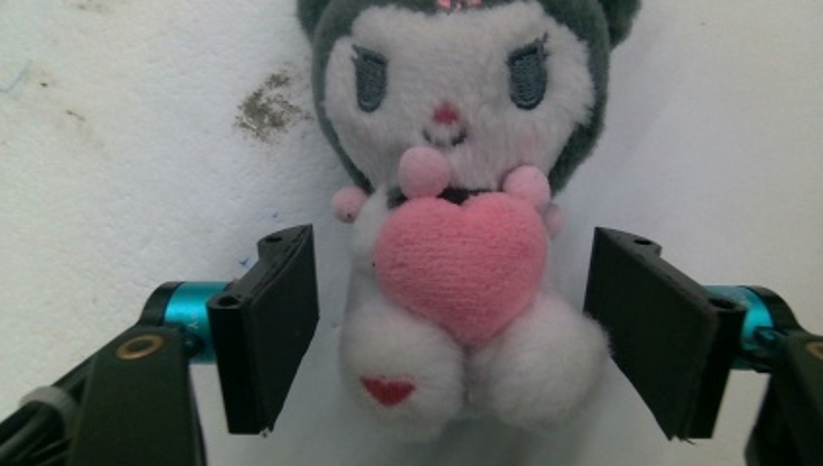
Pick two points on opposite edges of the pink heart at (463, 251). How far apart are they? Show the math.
Actual span ≈ 2.4 cm
Opposite edges: (425, 315), (499, 192)
Span in pixels = sqrt((499 - 425)^2 + (315 - 192)^2) = 144 px
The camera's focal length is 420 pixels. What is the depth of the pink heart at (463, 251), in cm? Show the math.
Depth = focal length * actual span / span in pixels = 420 * 2.4 / 144 = 7.0 cm
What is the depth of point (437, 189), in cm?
7.5
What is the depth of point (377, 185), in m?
0.082
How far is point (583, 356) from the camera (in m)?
0.067
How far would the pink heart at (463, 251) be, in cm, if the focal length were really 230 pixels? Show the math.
Depth = focal length * actual span / span in pixels = 230 * 2.4 / 144 = 3.8 cm
